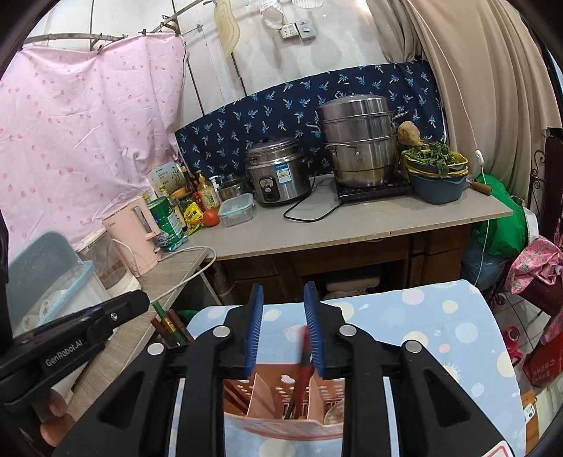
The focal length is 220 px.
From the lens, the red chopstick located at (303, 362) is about 18.2 cm away.
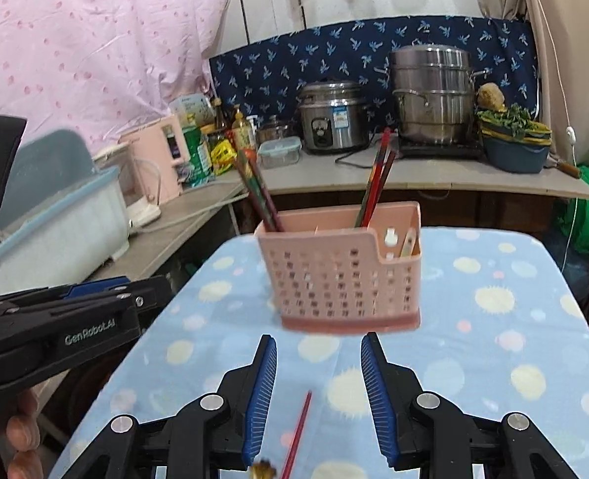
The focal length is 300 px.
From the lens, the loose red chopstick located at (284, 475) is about 22.2 cm away.
